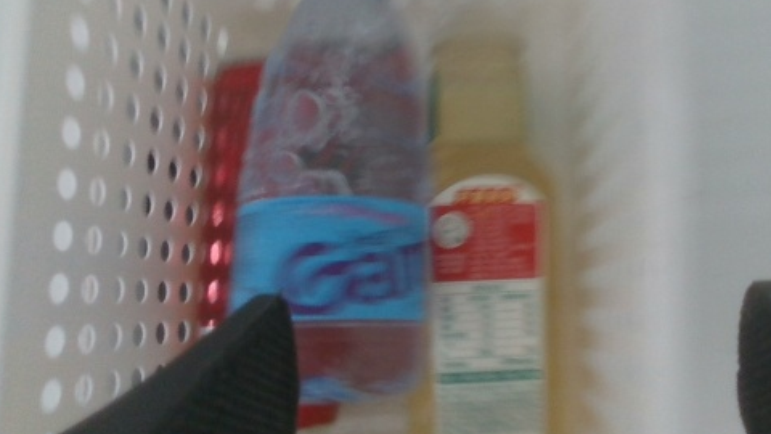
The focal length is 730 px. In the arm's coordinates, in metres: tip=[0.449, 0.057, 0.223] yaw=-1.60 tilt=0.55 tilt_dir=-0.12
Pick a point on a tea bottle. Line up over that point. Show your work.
Tea bottle: at (492, 267)
Where the gripper would land: (490, 317)
Error right in the image: about 0.002 m
Error up in the image: about 0.017 m
Image right, in the arm's axes = (cos(yaw), sin(yaw)) = (cos(-1.60), sin(-1.60)) = (-0.029, -1.000)
Image up, in the arm's axes = (-sin(yaw), cos(yaw)) = (1.000, -0.029)
Move = error right * image right + error up * image up = 0.002 * (-0.029, -1.000) + 0.017 * (1.000, -0.029) = (0.017, -0.002) m
New position = tip + move = (0.449, 0.057) + (0.017, -0.002) = (0.466, 0.055) m
Distance to move = sqrt(0.017^2 + (-0.002)^2) = 0.017 m
Already lined up (within 0.02 m)? 0.017 < 0.02, so yes
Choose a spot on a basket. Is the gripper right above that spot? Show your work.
Basket: at (76, 188)
Where the gripper would land: (490, 317)
Error right in the image: about -0.124 m
Error up in the image: about 0.043 m
Image right, in the arm's axes = (cos(yaw), sin(yaw)) = (cos(-1.60), sin(-1.60)) = (-0.029, -1.000)
Image up, in the arm's axes = (-sin(yaw), cos(yaw)) = (1.000, -0.029)
Move = error right * image right + error up * image up = -0.124 * (-0.029, -1.000) + 0.043 * (1.000, -0.029) = (0.047, 0.123) m
New position = tip + move = (0.449, 0.057) + (0.047, 0.123) = (0.496, 0.180) m
Distance to move = sqrt(0.047^2 + 0.123^2) = 0.132 m
Lined up (within 0.02 m)? 0.132 >= 0.02, so no
